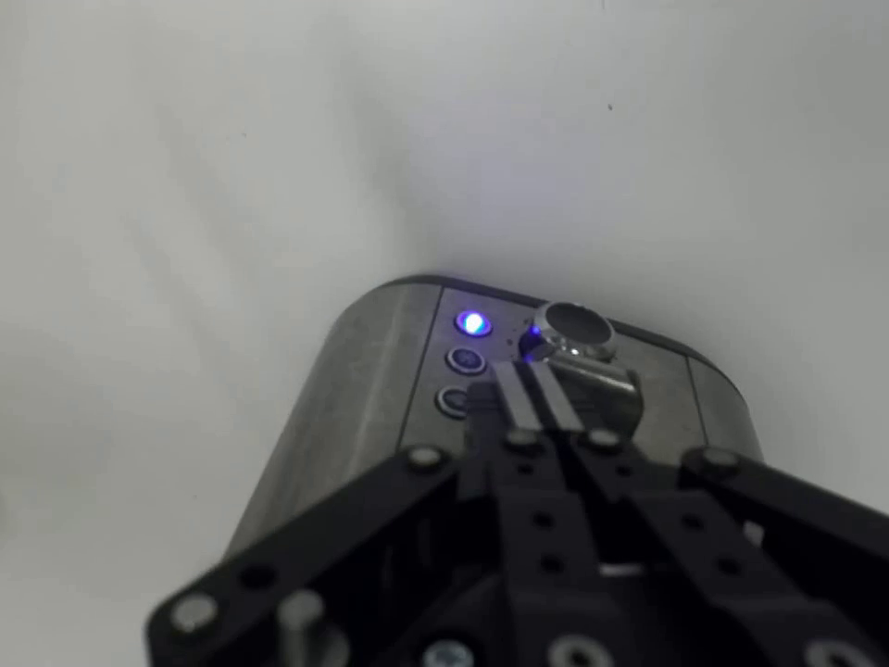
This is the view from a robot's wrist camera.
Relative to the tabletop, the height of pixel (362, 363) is 2.5 in.
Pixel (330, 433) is 3.7 in above the tabletop.
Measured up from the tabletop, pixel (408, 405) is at 3.2 in.
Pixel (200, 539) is 0.0 in above the tabletop.
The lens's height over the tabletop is 9.3 in.
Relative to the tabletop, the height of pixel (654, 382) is 1.6 in.
